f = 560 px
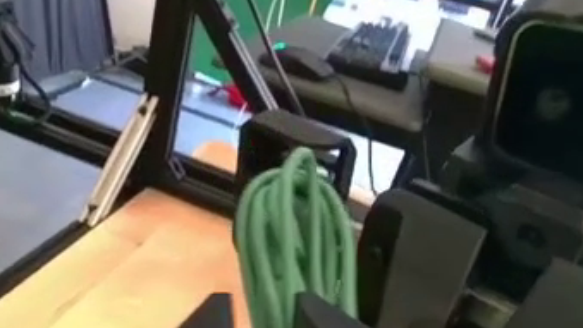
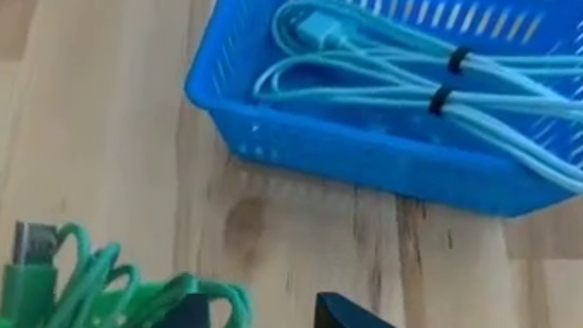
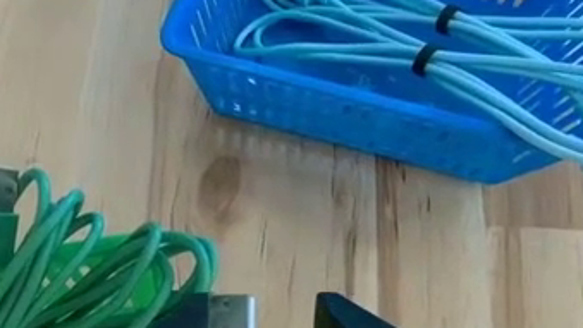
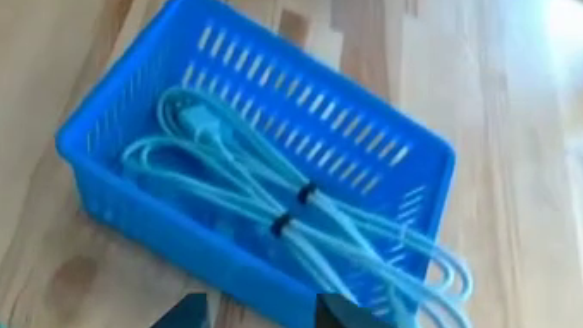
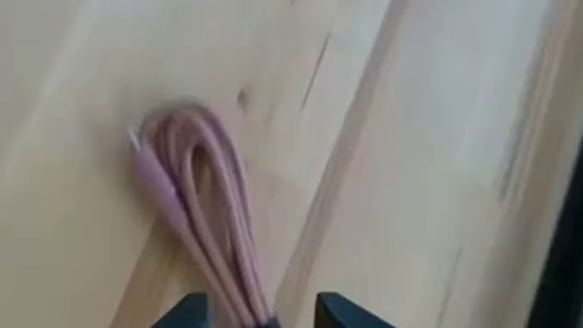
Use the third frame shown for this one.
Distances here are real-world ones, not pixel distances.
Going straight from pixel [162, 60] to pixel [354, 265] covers 13 centimeters.
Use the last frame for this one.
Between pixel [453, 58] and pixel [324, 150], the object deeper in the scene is pixel [453, 58].
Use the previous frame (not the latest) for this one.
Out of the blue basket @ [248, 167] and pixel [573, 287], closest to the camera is the blue basket @ [248, 167].
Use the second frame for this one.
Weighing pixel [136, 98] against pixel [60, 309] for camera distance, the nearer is pixel [60, 309].
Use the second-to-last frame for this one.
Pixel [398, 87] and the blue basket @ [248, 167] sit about 16 centimeters from each other.
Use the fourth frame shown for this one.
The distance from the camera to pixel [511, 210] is 37 centimeters.
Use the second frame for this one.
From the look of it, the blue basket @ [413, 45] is 26 centimeters from the camera.
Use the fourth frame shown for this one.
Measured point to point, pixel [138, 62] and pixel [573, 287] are 29 centimeters apart.
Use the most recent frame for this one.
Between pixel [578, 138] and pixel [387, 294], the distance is 11 centimeters.
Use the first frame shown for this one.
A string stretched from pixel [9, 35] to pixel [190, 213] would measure 31 centimeters.
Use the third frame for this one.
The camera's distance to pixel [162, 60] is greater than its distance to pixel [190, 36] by 5 centimeters.
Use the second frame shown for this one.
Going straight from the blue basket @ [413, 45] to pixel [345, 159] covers 7 centimeters.
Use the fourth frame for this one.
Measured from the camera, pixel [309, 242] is 23 centimeters away.
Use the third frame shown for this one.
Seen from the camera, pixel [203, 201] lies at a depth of 23 centimeters.
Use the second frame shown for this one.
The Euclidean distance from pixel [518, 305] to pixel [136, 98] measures 19 centimeters.
